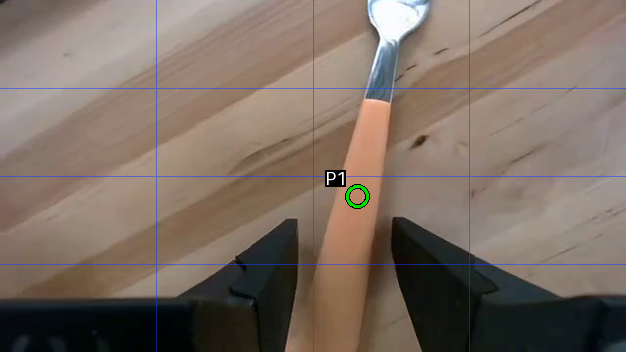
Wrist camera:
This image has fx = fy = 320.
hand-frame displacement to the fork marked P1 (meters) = right 0.002 / up 0.013 / back 0.000
